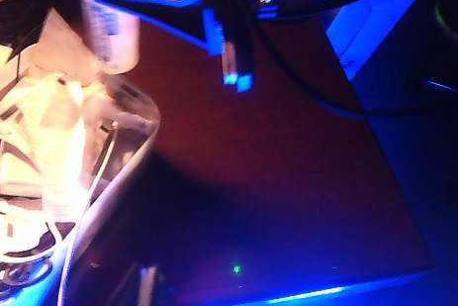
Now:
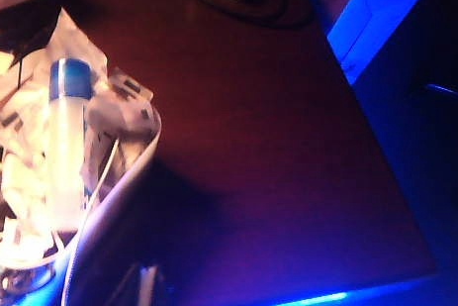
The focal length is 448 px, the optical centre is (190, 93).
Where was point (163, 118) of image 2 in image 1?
[162, 111]
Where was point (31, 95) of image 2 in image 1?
[27, 90]
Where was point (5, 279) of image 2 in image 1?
[1, 272]
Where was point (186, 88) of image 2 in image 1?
[184, 82]
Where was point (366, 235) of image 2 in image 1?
[363, 230]
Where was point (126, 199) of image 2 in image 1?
[123, 193]
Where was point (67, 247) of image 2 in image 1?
[65, 240]
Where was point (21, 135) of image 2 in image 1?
[21, 126]
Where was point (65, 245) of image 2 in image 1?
[63, 238]
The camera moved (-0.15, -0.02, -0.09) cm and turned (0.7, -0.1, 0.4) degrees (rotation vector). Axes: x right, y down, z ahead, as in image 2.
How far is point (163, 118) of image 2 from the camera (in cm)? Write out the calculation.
Match in image 1: (162, 111)
Lens distortion: small
Corrected for the turn = (162, 111) rotated by (-0.7, 0.1, -0.4) degrees = (163, 117)
Shift in y = 117 - 118 = -1 px, too small to triangulate
Depth by eye ~ 51.6 cm
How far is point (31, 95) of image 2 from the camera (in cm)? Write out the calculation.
Match in image 1: (27, 90)
Lens distortion: small
Corrected for the turn = (27, 90) rotated by (-0.7, 0.1, -0.4) degrees = (28, 97)
Shift in x = 28 - 31 = -3 px, too small to triangulate
Depth by eye ~ 42.1 cm
